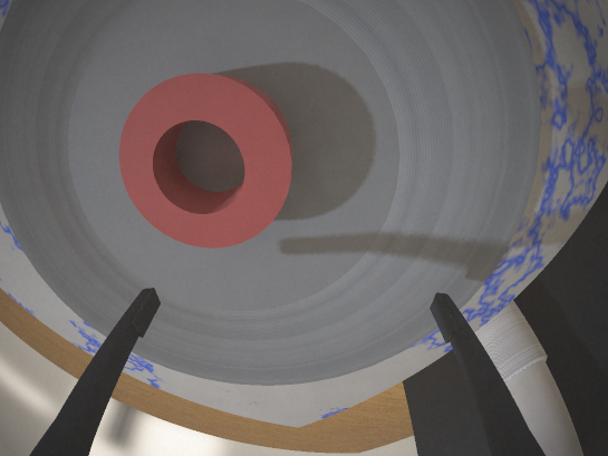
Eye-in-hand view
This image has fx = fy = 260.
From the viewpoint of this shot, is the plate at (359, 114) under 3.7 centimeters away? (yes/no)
No

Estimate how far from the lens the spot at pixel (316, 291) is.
12.9 centimeters

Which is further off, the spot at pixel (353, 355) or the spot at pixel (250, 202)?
The spot at pixel (353, 355)

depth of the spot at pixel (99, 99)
7.4 centimeters

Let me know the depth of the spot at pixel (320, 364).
14.1 centimeters

